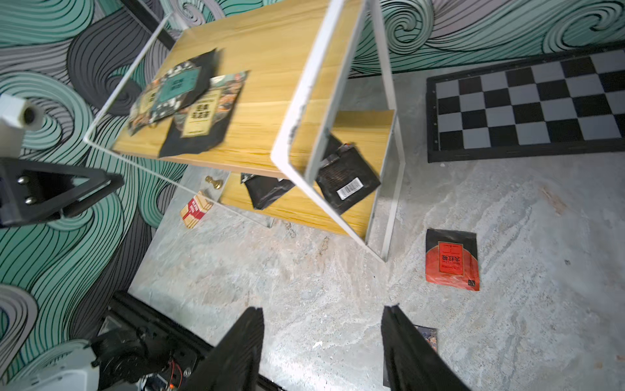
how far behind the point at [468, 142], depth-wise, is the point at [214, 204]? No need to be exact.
Something like 10 inches.
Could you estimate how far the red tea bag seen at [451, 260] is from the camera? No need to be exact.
It's 15 inches away.
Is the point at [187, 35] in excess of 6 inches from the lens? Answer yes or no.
yes
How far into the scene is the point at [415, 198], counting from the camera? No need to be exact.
The depth is 17 inches.
